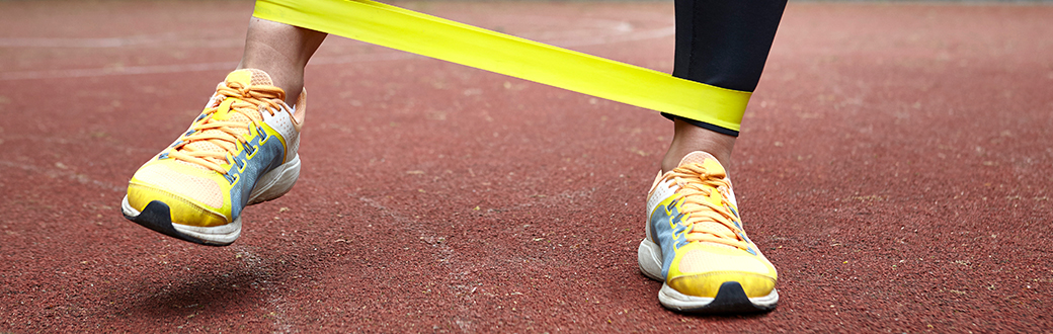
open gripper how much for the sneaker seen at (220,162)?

3.3 inches

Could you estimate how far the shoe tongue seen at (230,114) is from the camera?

34.1 inches

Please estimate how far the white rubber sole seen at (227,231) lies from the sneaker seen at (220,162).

2.3 inches

